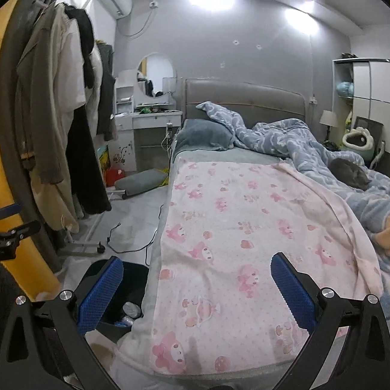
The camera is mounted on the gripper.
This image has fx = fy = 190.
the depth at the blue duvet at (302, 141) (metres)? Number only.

0.866

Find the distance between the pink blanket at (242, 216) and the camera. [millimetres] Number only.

469

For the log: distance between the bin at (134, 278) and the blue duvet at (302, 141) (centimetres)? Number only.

102.9

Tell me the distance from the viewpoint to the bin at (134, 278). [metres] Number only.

0.541

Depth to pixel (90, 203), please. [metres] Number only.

0.756

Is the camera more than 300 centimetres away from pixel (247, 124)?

No.

